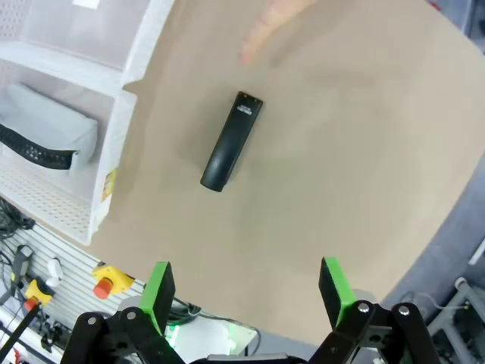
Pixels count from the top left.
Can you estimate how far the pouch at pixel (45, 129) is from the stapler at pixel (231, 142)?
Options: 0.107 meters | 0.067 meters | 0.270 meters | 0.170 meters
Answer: 0.270 meters
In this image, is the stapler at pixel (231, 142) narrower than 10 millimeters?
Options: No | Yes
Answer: No
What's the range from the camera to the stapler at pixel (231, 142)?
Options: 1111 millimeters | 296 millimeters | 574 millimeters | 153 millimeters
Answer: 296 millimeters
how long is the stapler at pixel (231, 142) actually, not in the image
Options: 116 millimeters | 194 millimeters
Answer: 116 millimeters
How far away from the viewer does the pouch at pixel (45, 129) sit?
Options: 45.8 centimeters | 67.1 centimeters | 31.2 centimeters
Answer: 31.2 centimeters
